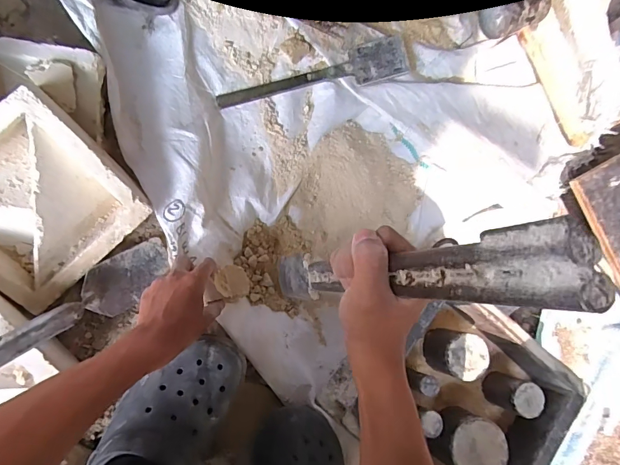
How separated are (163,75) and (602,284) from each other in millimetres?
591

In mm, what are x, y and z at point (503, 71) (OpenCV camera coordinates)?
(322, -270, 710)

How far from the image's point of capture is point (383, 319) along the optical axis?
0.28m

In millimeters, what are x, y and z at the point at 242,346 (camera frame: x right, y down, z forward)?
(-94, 155, 538)

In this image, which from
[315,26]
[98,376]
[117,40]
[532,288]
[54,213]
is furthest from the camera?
[315,26]

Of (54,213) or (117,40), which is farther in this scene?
(117,40)

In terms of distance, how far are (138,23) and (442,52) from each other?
1.619ft

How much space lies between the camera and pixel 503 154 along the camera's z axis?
0.68 metres

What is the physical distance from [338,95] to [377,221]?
0.21 meters

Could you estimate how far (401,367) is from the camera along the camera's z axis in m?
0.31

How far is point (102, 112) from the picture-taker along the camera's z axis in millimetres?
544

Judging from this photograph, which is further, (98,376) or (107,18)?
(107,18)

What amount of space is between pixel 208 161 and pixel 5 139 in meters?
0.25

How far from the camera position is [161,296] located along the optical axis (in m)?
0.44

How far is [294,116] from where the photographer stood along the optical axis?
25.07 inches

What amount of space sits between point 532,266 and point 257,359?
43.4cm

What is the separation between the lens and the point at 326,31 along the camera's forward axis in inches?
25.87

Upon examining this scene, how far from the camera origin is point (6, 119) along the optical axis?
0.40 m

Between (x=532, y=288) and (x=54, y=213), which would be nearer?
(x=532, y=288)

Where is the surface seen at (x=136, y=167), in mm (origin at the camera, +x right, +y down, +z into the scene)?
(-247, -93, 548)

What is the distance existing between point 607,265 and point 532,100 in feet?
0.97

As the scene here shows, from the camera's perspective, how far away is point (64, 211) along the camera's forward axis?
47.1cm

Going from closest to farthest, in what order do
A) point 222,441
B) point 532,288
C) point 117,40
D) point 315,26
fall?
point 532,288 → point 222,441 → point 117,40 → point 315,26
